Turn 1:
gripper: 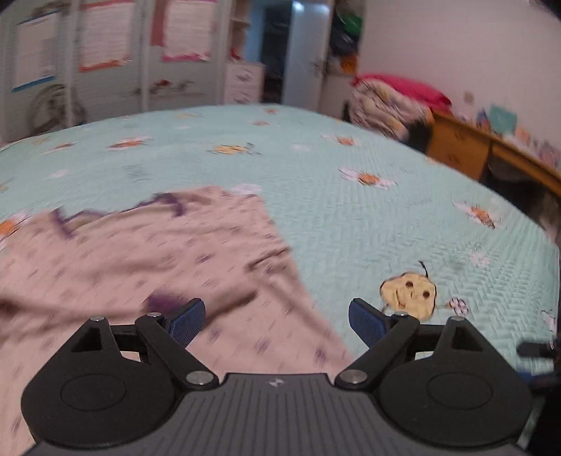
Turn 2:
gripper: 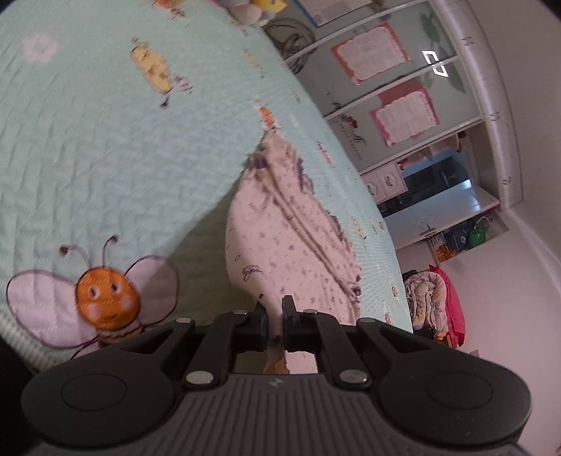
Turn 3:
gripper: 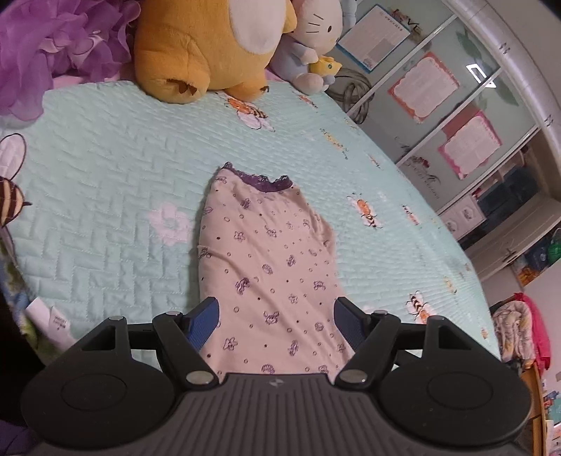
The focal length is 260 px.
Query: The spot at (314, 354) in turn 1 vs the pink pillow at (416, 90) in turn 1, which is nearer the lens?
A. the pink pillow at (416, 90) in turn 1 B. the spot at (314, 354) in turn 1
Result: B
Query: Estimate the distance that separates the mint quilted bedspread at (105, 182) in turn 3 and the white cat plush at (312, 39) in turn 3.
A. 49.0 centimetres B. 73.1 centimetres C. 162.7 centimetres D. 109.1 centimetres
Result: D
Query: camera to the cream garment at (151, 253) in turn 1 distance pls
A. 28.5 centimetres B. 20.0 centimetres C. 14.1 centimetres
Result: A
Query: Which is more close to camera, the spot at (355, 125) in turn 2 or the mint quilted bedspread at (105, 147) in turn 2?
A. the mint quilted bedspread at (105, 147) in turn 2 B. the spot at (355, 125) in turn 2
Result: A
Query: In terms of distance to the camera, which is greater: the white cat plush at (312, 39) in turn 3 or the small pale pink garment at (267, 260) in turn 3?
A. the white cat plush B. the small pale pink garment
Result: A
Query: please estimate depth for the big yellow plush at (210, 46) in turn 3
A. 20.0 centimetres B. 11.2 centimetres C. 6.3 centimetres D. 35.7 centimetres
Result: D
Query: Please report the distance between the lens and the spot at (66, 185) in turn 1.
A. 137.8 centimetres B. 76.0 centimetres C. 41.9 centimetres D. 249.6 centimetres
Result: C
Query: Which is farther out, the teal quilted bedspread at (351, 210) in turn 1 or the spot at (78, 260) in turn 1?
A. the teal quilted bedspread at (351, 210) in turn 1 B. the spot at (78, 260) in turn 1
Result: A
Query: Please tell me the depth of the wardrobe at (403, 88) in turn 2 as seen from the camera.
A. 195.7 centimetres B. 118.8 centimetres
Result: A
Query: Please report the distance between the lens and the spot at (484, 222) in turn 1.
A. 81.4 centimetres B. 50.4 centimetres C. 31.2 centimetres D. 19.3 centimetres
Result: B
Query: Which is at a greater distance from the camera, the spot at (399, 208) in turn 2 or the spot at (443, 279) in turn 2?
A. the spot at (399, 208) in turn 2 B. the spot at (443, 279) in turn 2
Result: A
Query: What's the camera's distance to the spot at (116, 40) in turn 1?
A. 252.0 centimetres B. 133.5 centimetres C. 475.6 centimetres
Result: B
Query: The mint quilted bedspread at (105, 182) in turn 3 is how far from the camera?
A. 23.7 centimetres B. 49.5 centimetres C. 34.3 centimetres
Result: A
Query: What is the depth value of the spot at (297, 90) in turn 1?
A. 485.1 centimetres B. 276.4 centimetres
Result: B
